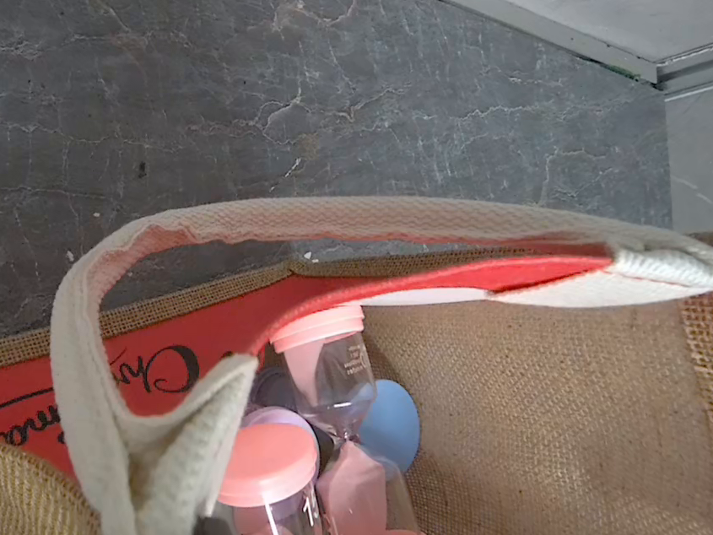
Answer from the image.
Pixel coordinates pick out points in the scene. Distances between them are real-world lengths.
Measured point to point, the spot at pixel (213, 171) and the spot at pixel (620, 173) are 0.462m apart.
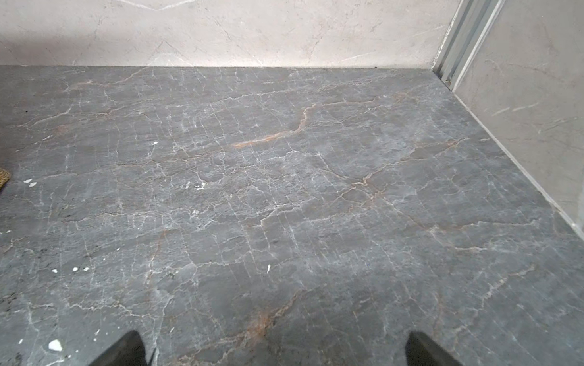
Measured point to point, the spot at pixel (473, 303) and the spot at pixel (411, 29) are 0.353m apart.
